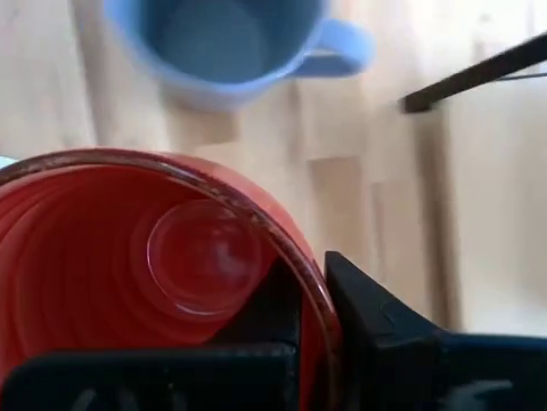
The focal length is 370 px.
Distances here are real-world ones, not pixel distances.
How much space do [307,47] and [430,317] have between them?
22.3 cm

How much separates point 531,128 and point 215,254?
0.214 metres

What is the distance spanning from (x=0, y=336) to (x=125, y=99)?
6.34 inches

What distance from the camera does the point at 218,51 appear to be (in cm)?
23.1

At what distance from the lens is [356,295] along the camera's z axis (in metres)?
0.076

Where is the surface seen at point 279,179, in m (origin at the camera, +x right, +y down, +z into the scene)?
(0.004, -0.017, 0.248)

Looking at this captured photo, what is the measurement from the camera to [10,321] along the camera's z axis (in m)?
0.106

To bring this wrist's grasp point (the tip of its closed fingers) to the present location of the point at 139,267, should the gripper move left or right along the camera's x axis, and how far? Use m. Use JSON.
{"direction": "left", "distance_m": 0.058}

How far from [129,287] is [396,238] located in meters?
0.196

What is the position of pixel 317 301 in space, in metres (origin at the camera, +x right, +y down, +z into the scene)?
(0.009, 0.019, 0.073)

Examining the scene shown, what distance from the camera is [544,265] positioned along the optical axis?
237mm

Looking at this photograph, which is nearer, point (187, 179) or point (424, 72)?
point (187, 179)

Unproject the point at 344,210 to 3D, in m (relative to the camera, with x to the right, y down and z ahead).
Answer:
(0.050, 0.004, 0.258)

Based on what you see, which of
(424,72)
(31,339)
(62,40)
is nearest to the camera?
(31,339)

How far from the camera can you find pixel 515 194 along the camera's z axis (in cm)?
22.9

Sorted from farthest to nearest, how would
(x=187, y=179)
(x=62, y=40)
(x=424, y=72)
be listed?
(x=424, y=72)
(x=62, y=40)
(x=187, y=179)

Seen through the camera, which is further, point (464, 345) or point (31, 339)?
point (31, 339)

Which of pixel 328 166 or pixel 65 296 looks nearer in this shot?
pixel 65 296

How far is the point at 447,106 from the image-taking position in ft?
0.712

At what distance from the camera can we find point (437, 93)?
0.219 metres

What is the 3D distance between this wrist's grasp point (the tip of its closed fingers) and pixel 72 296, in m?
0.077

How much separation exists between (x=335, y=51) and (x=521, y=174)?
15.0cm

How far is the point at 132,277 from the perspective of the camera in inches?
5.06

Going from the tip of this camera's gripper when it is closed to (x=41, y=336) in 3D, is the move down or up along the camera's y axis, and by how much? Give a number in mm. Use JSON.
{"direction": "down", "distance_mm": 21}

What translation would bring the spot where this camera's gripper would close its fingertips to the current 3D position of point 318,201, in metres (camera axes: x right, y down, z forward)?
(0.020, -0.022, 0.146)

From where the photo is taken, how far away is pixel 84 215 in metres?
0.113

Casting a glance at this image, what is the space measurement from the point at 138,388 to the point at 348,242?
0.770 feet
